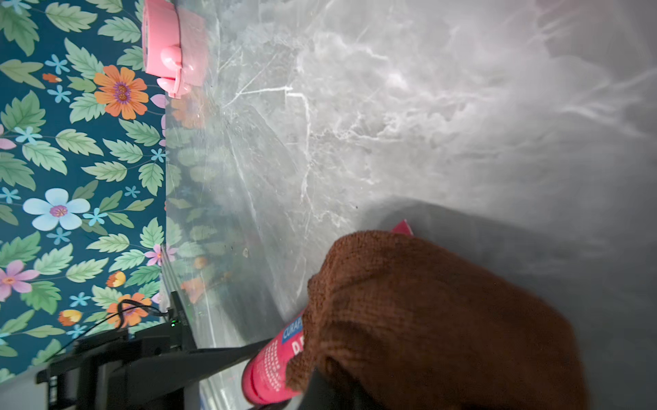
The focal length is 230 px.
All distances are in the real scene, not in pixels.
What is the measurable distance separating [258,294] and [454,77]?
18.4 cm

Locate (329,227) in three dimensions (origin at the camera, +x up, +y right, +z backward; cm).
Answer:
(-1.3, -0.4, -11.9)

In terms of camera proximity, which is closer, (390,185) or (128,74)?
(390,185)

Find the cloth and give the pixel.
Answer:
[426, 319]

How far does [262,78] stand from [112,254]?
2.257 ft

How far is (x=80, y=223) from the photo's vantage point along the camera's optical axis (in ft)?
1.743

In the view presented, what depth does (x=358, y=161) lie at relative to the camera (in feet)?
0.341

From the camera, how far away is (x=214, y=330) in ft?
0.901

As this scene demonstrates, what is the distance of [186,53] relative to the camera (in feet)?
1.079

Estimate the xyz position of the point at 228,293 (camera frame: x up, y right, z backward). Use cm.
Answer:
(-8.9, -11.1, -23.4)

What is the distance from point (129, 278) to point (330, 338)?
79.1 cm

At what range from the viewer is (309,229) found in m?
0.131

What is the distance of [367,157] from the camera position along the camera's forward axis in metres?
0.100

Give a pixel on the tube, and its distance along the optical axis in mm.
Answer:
(274, 366), 128 mm

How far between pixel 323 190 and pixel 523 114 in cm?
8.4

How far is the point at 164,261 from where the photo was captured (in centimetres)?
58.2

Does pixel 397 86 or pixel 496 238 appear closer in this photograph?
pixel 496 238

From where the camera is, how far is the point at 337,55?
111mm

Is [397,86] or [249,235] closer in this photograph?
[397,86]
